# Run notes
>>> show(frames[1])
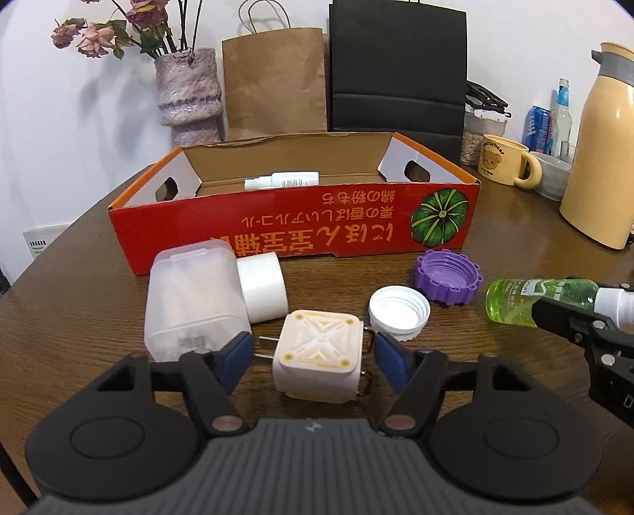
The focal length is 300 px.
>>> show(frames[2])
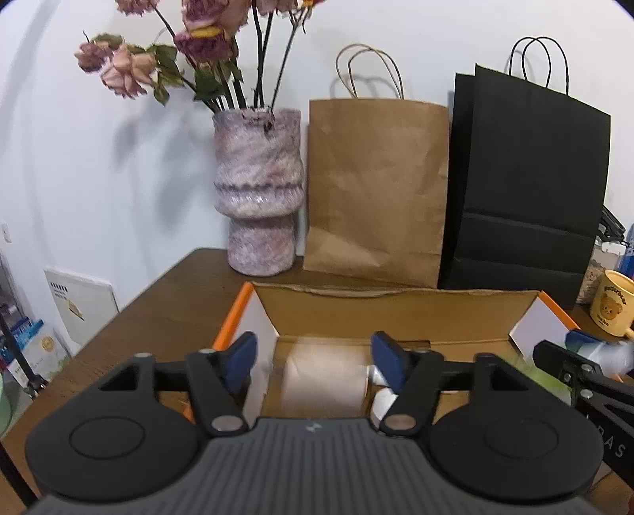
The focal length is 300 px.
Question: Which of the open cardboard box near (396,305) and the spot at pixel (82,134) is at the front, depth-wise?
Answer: open cardboard box near (396,305)

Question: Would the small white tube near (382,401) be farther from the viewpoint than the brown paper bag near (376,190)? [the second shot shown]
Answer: Nope.

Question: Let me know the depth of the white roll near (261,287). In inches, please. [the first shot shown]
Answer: 6.9

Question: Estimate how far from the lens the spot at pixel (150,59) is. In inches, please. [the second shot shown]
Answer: 10.0

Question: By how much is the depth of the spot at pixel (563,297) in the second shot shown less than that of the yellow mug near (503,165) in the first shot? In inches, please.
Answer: 3.4

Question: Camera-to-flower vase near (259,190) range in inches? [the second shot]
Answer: 14.7

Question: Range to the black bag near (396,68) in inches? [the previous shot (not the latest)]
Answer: 16.9

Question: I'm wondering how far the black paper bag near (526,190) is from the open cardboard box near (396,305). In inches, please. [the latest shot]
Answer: 9.9

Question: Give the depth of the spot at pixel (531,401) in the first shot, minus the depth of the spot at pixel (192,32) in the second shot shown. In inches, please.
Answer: -6.3

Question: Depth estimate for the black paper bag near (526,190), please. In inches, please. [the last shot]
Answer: 12.4

